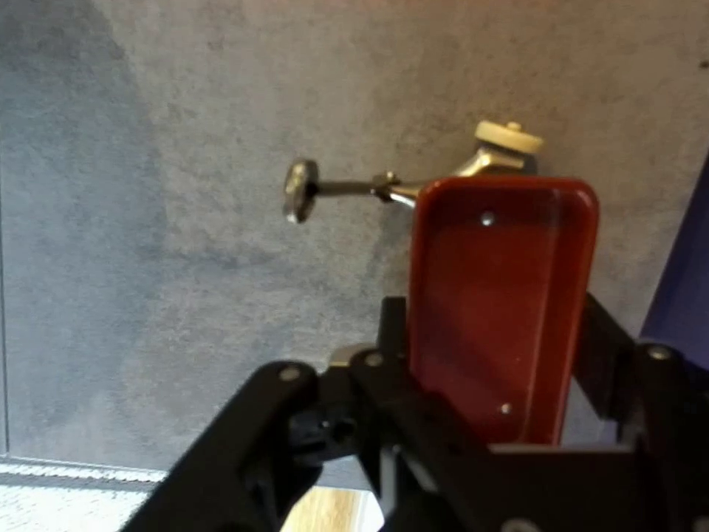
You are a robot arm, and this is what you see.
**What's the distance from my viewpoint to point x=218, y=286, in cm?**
About 19.0 cm

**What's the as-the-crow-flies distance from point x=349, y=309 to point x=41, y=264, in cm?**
About 10.3 cm

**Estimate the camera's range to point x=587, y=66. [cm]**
About 16.8 cm

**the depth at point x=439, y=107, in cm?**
About 17.1 cm

